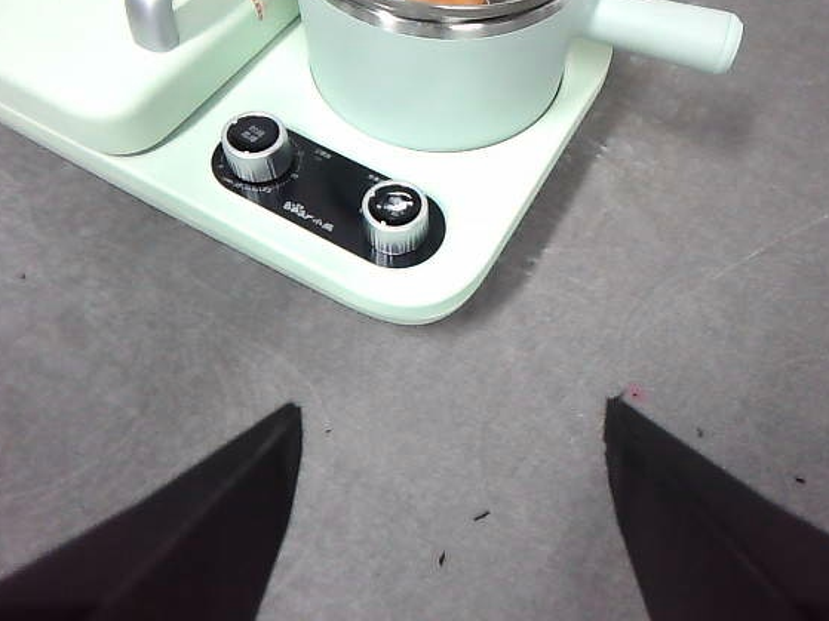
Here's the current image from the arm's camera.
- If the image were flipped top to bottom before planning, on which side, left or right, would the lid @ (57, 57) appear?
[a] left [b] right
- a
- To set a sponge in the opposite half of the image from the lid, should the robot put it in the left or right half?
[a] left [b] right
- b
